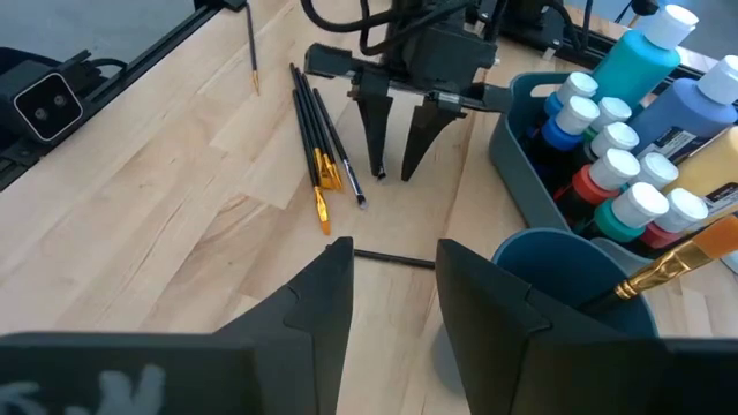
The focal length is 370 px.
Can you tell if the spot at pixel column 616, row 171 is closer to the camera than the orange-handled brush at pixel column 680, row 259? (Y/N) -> N
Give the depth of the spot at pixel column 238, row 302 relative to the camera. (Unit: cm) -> 26.5cm
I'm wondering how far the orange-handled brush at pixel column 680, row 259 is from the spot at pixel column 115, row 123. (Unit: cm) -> 41.0cm
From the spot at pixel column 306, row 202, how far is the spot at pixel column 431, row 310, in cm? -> 13.7cm
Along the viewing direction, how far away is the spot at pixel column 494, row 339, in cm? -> 7.0cm
